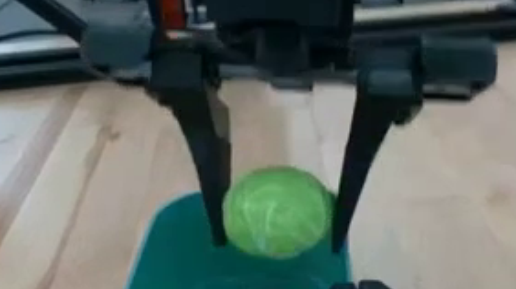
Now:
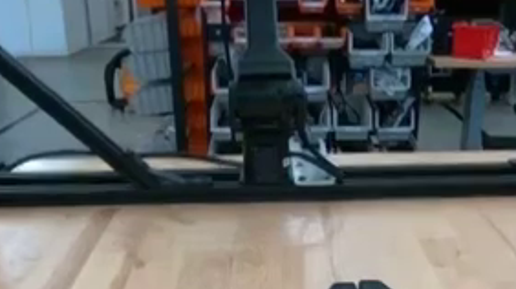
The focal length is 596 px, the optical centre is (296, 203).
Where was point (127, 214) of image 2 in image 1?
[98, 90]
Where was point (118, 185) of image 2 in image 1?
[84, 59]
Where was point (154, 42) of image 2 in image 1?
out of view
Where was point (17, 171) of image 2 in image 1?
out of view
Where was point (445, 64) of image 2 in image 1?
out of view
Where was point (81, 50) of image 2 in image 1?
out of view
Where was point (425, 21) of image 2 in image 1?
out of view
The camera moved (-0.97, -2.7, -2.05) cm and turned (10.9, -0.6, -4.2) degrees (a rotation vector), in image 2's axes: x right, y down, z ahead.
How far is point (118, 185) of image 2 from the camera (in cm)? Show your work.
Match in image 1: (84, 59)
Lens distortion: small
Without the rotation = (84, 59) rotated by (-10.9, 0.6, 4.2) degrees = (104, 161)
Shift in y = 161 − 185 = -24 px
Pixels from centre = 161 − 203 = -42 px
Depth = (focal length × move down − pixels from centre × move ahead) / shift = (596 × (-2.7) − (-42) × (-2.05)) / (-24) = (-1609.2 − 86.1) / (-24) = -1695.3 / (-24) = 70.6 cm
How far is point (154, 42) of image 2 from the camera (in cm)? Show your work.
Match in image 1: out of view, so can't triangulate
Depth ≈ 259.7 cm
